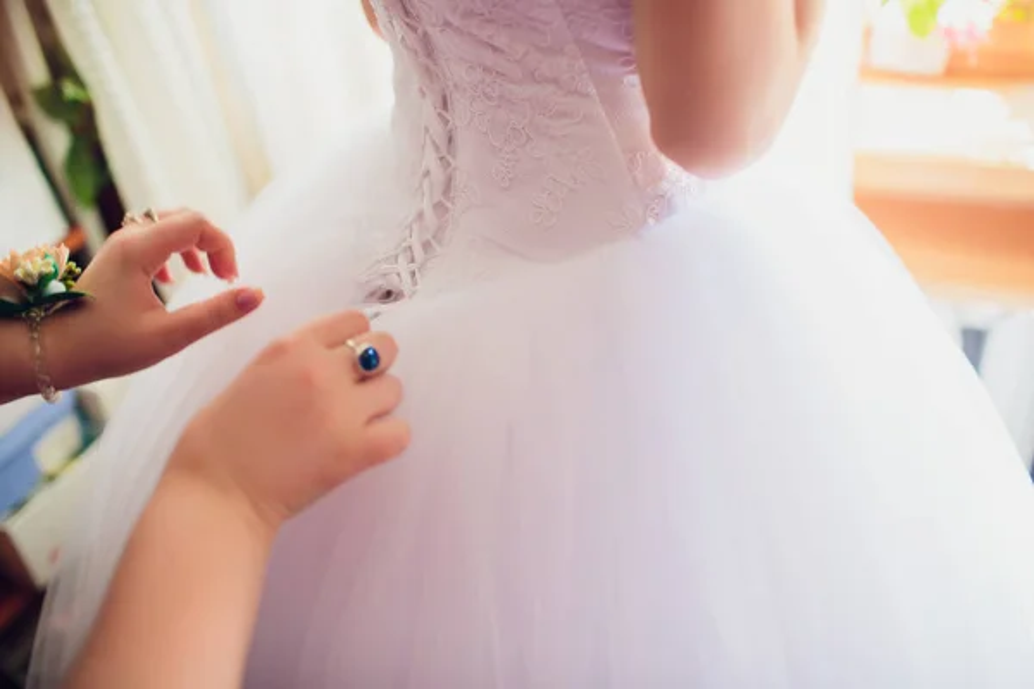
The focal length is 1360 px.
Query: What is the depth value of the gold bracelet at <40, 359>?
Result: I'd estimate 27.4 in.
